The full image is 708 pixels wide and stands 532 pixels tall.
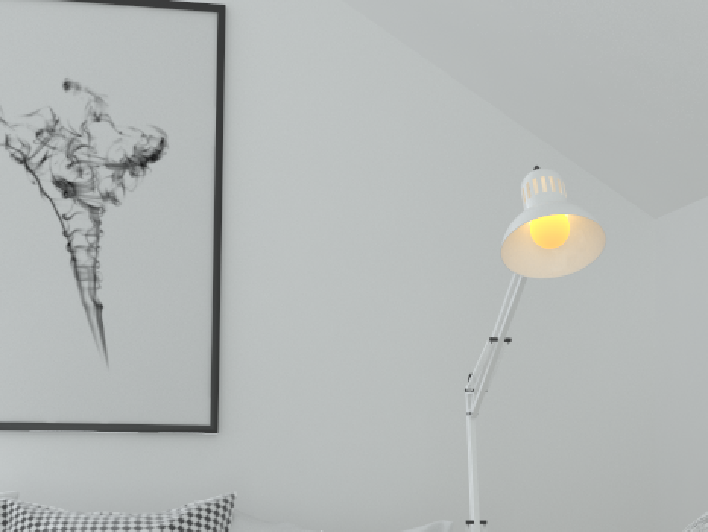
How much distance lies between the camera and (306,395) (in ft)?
11.1

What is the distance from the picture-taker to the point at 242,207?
3410mm

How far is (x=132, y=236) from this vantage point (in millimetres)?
3345

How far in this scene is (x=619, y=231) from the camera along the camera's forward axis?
141 inches

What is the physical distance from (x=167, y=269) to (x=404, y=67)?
2.64 ft

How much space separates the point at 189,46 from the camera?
135 inches

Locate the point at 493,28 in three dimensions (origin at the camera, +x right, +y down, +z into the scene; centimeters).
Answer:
(32, -54, 315)

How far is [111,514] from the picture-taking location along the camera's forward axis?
294cm

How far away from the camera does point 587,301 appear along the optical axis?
11.6ft

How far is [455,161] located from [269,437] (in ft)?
2.81

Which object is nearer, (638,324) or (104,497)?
(104,497)

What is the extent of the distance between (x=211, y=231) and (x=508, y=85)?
0.82 m

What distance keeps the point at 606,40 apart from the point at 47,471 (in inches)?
64.5

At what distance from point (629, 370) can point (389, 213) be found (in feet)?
2.48

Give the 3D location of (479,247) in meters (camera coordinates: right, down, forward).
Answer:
(0.33, -0.05, 3.50)

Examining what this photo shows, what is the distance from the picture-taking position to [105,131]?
3.37m

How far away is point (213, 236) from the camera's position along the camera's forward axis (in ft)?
11.1

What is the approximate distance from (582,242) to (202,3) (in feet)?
6.16

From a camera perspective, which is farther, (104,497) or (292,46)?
(292,46)

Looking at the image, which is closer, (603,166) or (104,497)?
(104,497)

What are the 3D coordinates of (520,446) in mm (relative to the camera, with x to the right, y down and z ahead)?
(430, 465, 3444)
